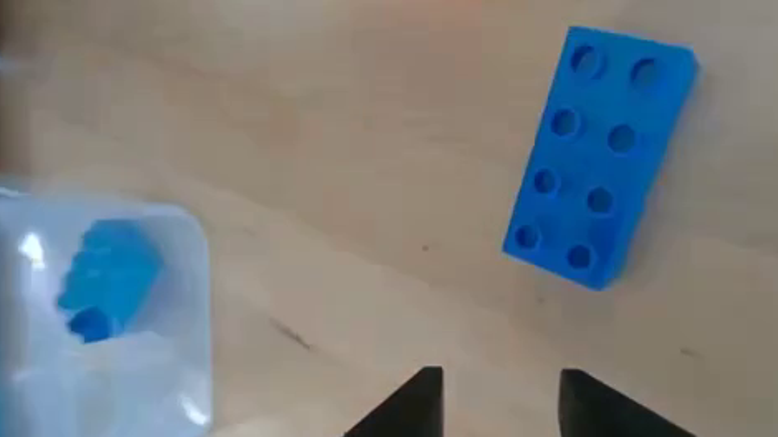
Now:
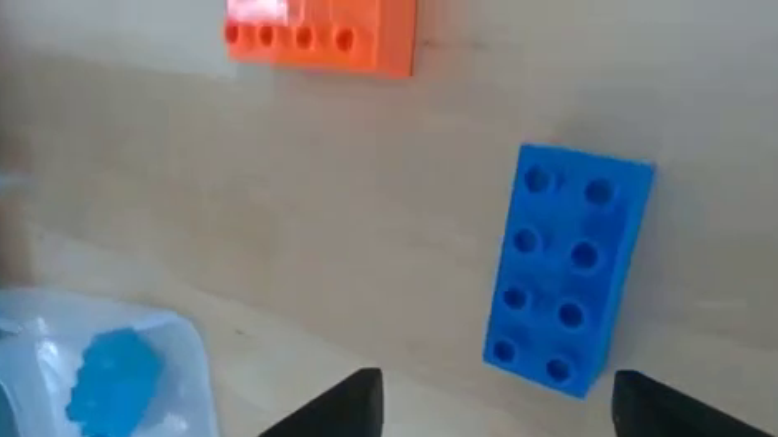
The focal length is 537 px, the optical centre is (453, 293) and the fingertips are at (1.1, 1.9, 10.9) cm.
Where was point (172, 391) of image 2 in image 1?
[170, 287]
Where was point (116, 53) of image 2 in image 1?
out of view
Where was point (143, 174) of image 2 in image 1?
[159, 62]
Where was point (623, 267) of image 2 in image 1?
[657, 154]
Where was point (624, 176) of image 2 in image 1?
[671, 60]
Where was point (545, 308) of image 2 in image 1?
[574, 193]
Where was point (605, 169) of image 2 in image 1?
[652, 51]
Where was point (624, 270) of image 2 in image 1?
[658, 158]
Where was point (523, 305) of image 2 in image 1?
[552, 189]
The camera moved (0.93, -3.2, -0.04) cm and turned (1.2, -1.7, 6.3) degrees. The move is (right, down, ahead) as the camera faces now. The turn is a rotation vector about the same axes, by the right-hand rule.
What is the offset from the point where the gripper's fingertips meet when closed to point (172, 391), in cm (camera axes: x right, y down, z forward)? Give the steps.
Match in image 1: (170, 287)
Lens distortion: small
Corrected for the turn = (170, 287) rotated by (-1.2, 1.7, -6.3) degrees = (192, 328)
Parallax in y = 328 − 391 = -63 px
Pixels from centre = 328 − 293 = 35 px
Depth = (focal length × move down − pixels from centre × move ahead) / parallax = (537 × (-3.2) − 35 × (-0.04)) / (-63) = (-1718.4 − (-1.4)) / (-63) = -1717 / (-63) = 27.3 cm
Right of the camera = (x − centre x) × depth / focal length = (172 − 453) × 27.3 / 537 = -14.3 cm
Down from the camera = (y − centre y) × depth / focal length = (391 − 293) × 27.3 / 537 = 5.0 cm
Offset = (right, down, depth) − fingertips = (-14.3, 5.0, 27.3) − (1.1, 1.9, 10.9) = (-15.4, 3.1, 16.4) cm
Between the fingers? no
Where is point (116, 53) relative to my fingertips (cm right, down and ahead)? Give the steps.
Match in image 1: out of view, so can't triangulate
Depth by eye ≈ 24.3 cm
Right of the camera ≈ -15.5 cm
Down from the camera ≈ -11.0 cm
Offset = (right, down, depth) − fingertips = (-15.5, -11.0, 24.3) − (1.1, 1.9, 10.9) = (-16.6, -12.9, 13.4) cm
Between the fingers? no
